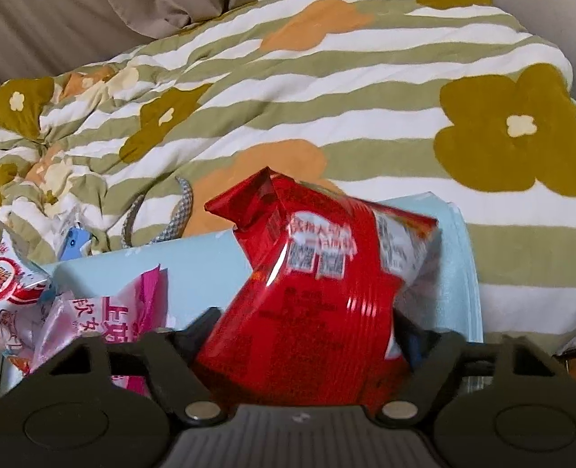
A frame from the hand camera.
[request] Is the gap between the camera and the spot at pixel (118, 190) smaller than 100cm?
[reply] Yes.
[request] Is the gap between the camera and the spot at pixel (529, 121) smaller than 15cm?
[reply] No.
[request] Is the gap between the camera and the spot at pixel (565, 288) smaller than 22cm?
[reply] No.
